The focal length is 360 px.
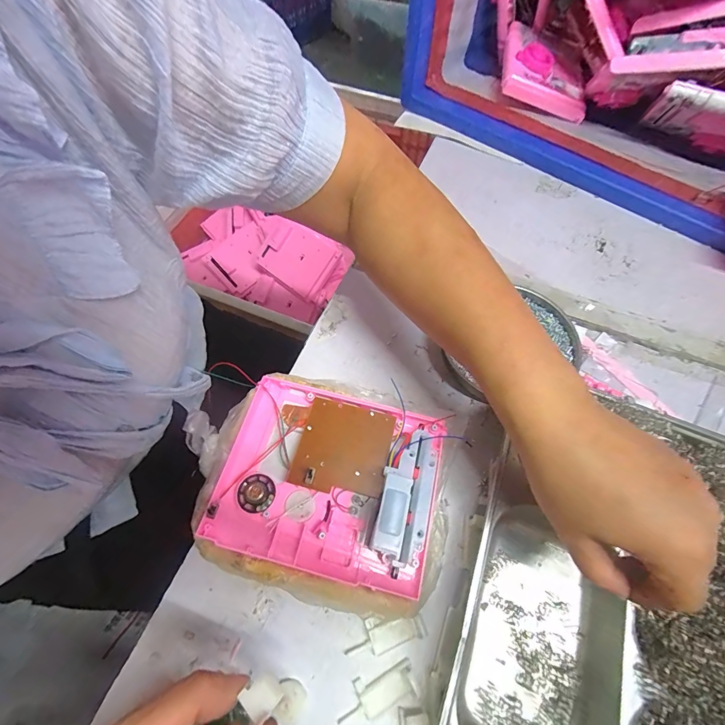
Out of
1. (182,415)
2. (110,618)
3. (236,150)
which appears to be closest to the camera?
(236,150)

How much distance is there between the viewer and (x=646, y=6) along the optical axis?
45.2 cm

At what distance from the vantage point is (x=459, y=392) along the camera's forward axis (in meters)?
0.361

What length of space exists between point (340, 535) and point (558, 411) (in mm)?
178

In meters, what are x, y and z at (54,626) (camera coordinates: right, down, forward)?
(-0.530, 0.454, 0.618)

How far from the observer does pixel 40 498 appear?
0.214 meters

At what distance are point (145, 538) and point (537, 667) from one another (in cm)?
37.2

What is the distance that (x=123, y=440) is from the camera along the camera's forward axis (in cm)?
25.5

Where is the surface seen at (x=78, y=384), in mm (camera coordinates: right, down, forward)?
(-164, 12, 208)

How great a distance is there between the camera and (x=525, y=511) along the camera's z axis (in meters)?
0.296

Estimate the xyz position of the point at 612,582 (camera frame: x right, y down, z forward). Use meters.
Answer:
(0.145, 0.128, 0.209)

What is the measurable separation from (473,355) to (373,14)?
2.342m

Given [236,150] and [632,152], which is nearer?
[236,150]

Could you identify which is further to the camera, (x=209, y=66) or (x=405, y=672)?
(x=405, y=672)

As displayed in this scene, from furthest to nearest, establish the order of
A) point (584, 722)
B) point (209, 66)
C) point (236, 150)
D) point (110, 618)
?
point (110, 618), point (584, 722), point (236, 150), point (209, 66)

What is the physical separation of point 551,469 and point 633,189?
18.62 inches

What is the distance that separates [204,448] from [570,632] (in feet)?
1.035

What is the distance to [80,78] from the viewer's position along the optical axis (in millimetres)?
170

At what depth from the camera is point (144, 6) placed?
16.0 centimetres

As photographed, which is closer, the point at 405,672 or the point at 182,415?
the point at 405,672

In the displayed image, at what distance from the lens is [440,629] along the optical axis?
0.270 m

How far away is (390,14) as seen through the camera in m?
1.702

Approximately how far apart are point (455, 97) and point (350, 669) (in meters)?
0.734
